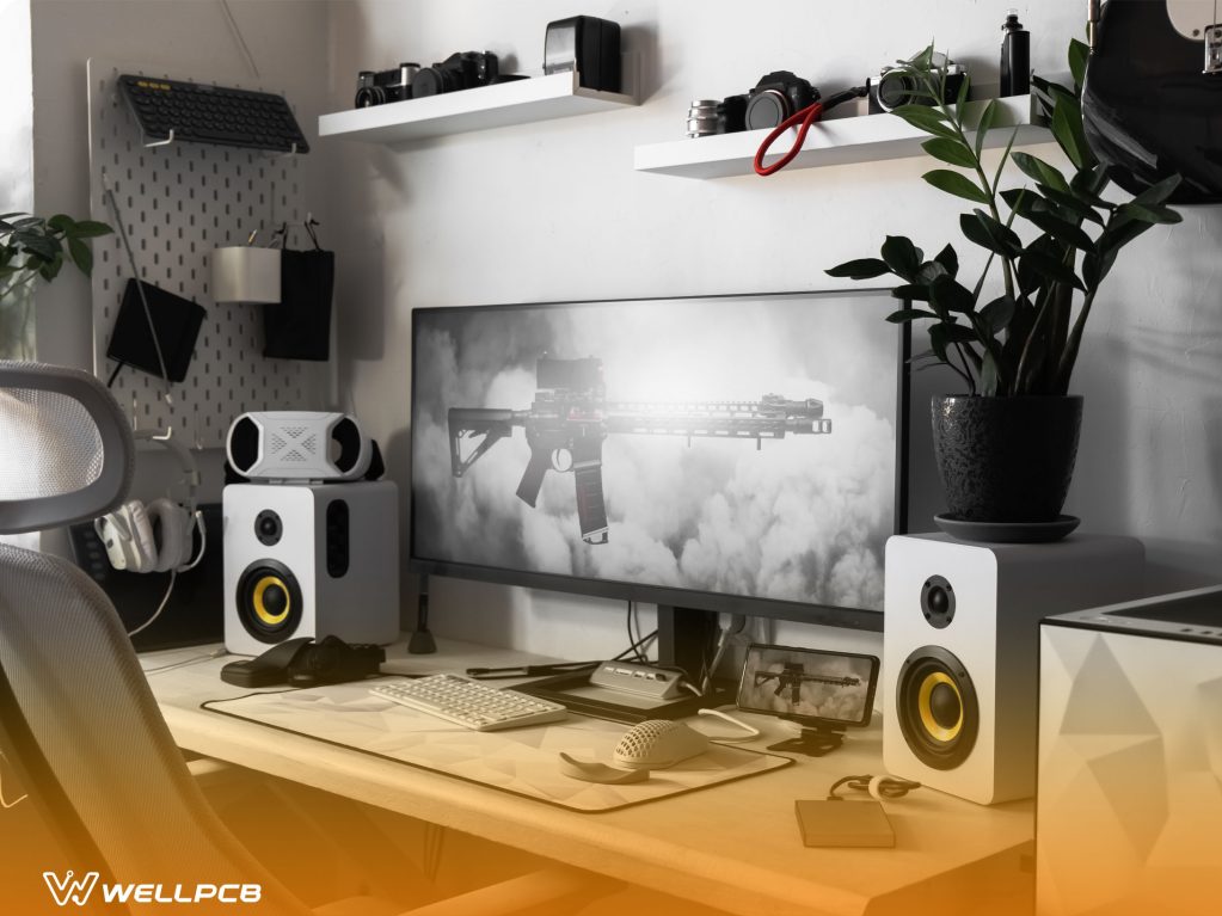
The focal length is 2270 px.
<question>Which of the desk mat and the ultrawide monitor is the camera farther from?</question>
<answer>the ultrawide monitor</answer>
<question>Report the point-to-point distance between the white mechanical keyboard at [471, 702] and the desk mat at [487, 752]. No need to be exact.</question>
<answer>0.2 m</answer>
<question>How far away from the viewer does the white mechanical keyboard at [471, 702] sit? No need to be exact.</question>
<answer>3.0 m</answer>
